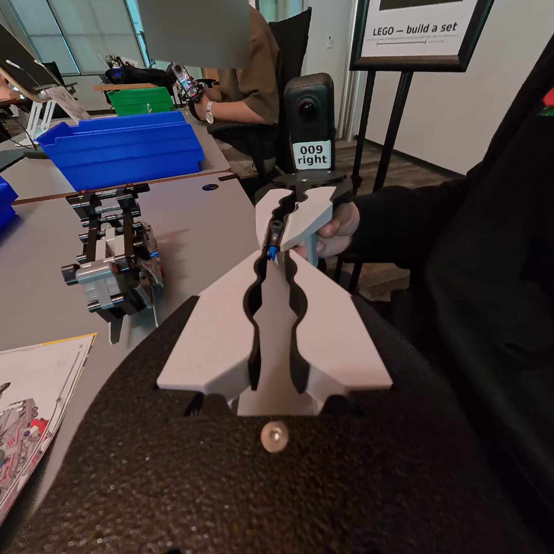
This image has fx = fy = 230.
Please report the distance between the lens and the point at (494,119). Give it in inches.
75.0

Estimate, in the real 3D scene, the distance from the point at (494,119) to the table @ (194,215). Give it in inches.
106.9

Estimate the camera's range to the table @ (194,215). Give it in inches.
16.0

